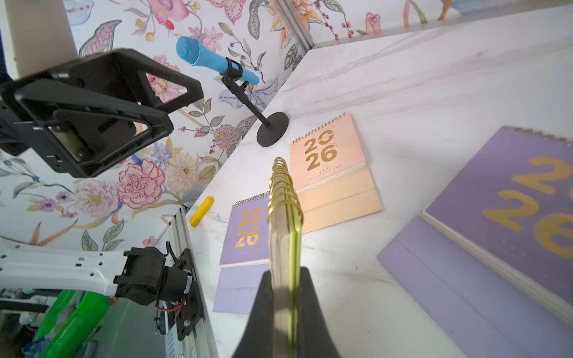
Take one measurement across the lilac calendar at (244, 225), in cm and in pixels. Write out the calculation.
Actual size ~ 14.3 cm
Opposite edges: (244, 200), (244, 265)
Size in pixels = 265 - 200 = 65 px
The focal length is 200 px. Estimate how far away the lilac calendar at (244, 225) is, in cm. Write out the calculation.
Depth = focal length * actual size / size in pixels = 200 * 14.3 / 65 = 44.0 cm
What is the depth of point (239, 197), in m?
0.535
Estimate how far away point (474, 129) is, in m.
0.273
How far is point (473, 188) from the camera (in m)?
0.240
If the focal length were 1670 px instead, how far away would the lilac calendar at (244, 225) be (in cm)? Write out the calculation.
Depth = focal length * actual size / size in pixels = 1670 * 14.3 / 65 = 367.4 cm
